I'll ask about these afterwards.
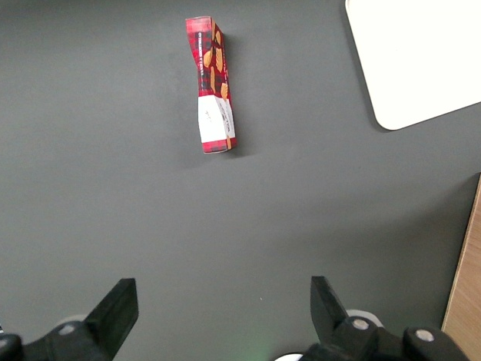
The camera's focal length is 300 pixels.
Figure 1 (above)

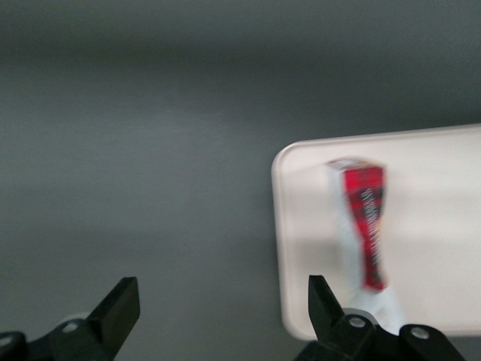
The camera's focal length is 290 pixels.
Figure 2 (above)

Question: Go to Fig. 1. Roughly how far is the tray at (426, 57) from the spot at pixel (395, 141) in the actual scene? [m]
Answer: 0.15

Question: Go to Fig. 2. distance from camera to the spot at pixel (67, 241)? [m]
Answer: 0.42

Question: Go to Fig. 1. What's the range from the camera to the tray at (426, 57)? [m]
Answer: 0.53

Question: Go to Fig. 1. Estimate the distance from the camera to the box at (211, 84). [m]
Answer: 0.49

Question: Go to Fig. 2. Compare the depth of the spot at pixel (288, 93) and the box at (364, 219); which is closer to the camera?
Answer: box at (364, 219)

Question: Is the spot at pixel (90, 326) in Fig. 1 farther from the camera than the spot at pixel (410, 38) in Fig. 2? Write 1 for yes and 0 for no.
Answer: 0

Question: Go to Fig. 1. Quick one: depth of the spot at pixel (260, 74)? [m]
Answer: 0.56

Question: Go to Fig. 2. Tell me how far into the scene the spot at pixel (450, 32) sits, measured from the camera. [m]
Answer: 0.35

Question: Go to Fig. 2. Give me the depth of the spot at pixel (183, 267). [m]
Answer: 0.41

